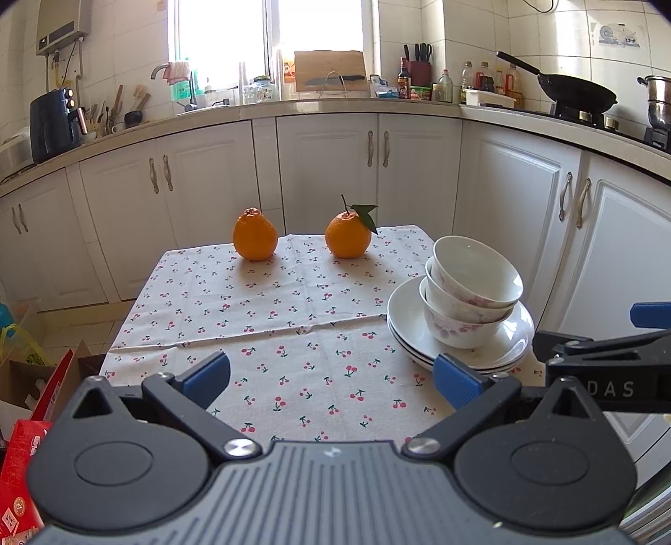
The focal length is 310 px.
Query: What is the distance between the camera and the point at (109, 208) in m? Answer in a sentence.
Result: The distance between the lens and the point at (109, 208) is 1.021 m.
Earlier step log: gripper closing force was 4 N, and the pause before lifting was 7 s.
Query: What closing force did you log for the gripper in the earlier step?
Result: 4 N
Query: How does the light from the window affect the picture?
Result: The window is overexposed and looks almost pure white, while the rest of the kitchen is still clearly visible.
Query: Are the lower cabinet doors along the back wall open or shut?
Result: They are shut.
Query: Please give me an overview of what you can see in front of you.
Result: I'm in a kitchen with white cabinets and tiled walls, facing a table covered with a patterned white cloth. Two orange fruits sit towards the far side of the table, and bowls are stacked on plates at the right. Behind it, a counter runs under a window, with a knife block, bottles and a black pan on the stove.
